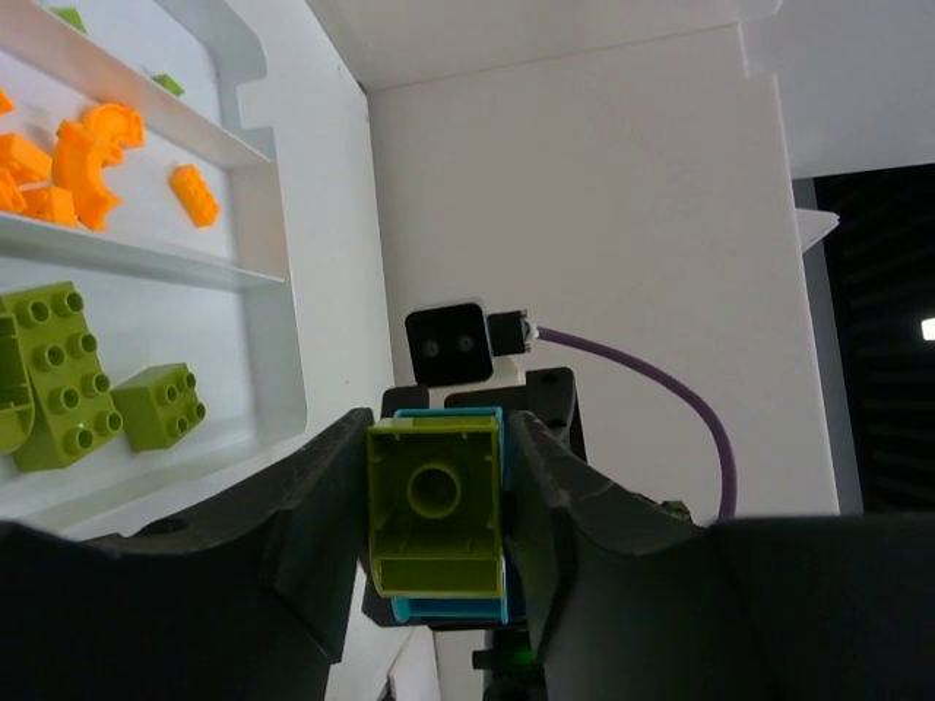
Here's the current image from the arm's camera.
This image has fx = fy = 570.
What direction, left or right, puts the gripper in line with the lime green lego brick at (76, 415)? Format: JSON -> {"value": "left"}
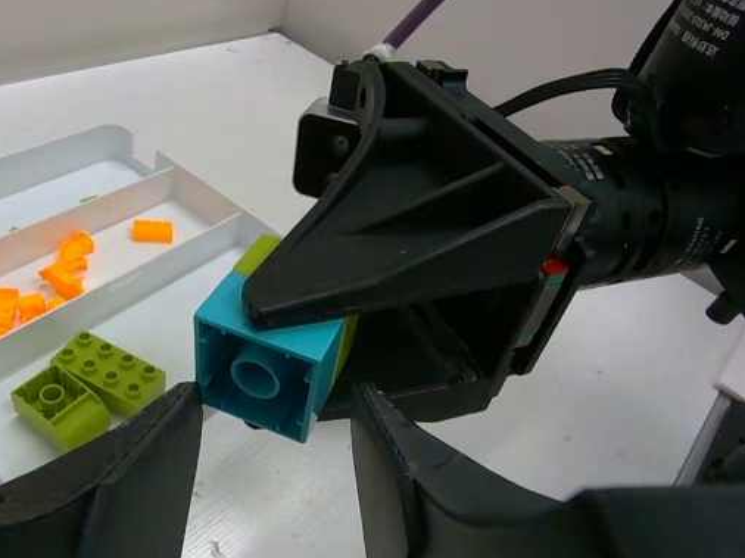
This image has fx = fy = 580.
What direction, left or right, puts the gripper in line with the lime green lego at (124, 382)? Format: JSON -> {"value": "left"}
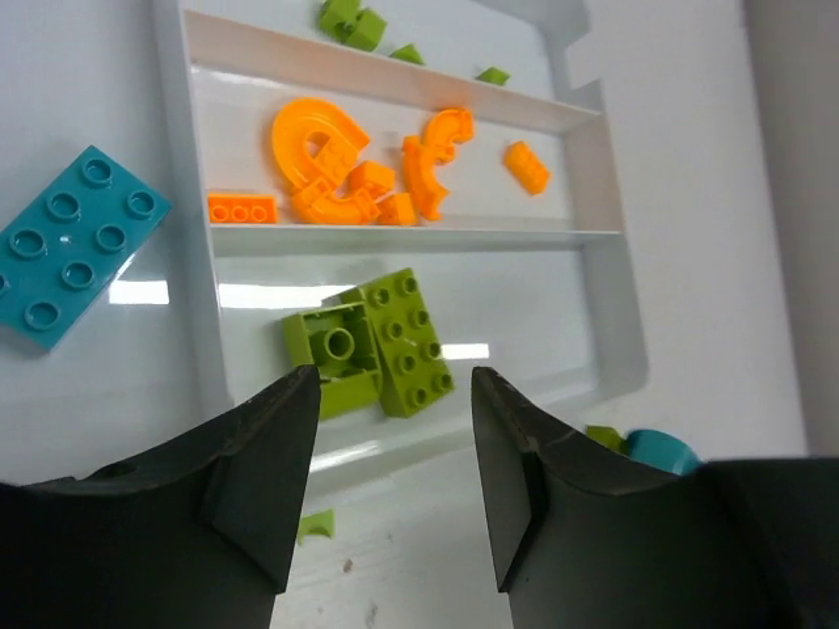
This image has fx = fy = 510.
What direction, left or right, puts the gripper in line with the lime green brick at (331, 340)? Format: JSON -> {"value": "left"}
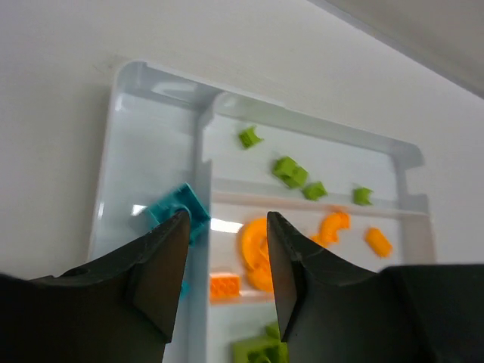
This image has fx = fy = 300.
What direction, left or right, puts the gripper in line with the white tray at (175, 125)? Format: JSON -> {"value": "left"}
